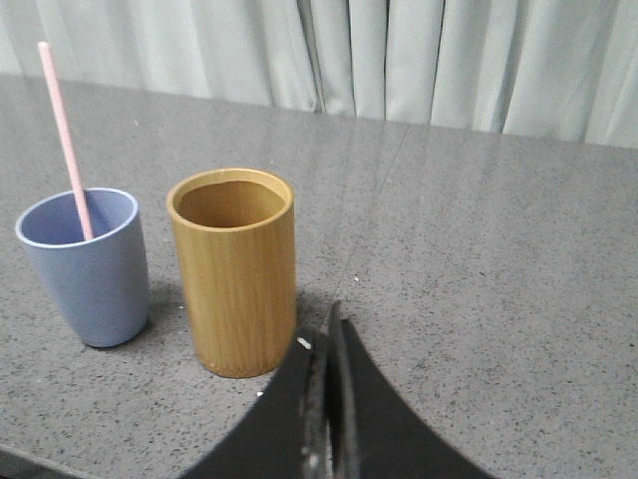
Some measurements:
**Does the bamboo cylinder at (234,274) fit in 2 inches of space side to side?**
no

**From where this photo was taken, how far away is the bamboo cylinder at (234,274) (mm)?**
307 millimeters

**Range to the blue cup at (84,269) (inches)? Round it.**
13 inches

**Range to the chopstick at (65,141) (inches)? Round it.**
14 inches

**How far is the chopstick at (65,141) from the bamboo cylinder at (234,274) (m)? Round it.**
0.17 meters

